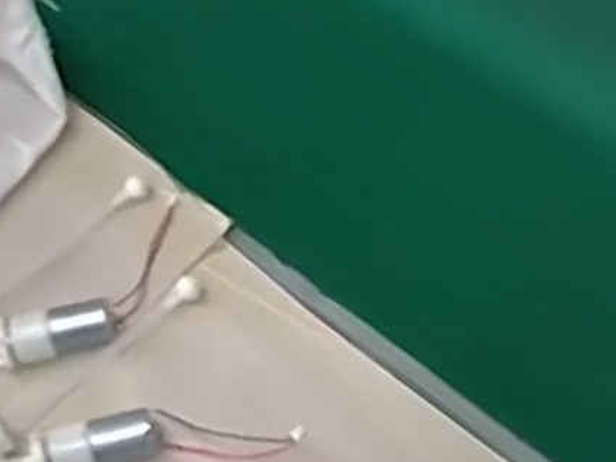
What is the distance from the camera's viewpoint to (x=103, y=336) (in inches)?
21.55

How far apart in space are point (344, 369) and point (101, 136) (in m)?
0.204

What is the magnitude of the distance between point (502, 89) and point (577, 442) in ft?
0.740

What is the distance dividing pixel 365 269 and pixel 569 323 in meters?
0.132

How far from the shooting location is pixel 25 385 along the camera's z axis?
21.42 inches

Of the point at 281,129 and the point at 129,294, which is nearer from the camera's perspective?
the point at 129,294

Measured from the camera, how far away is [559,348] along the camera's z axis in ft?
2.191

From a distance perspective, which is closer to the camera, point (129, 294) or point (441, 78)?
point (129, 294)

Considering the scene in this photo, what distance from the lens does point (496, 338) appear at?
0.674 m

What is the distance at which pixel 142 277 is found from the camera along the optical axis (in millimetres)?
570

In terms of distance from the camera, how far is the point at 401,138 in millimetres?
682

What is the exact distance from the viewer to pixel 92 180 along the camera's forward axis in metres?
0.601

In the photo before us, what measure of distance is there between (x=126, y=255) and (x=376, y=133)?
7.69 inches

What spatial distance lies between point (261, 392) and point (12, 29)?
259mm

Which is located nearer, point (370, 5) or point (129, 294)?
point (129, 294)

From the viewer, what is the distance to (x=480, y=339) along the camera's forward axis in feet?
2.213

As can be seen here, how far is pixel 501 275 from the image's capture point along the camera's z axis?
26.47 inches

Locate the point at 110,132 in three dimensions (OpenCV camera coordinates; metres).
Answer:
(-0.115, -0.058, 0.613)

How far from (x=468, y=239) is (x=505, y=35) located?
131 mm

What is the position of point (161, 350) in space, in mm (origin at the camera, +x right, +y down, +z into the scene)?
(-77, 62, 548)

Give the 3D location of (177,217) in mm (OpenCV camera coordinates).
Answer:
(-73, -8, 591)
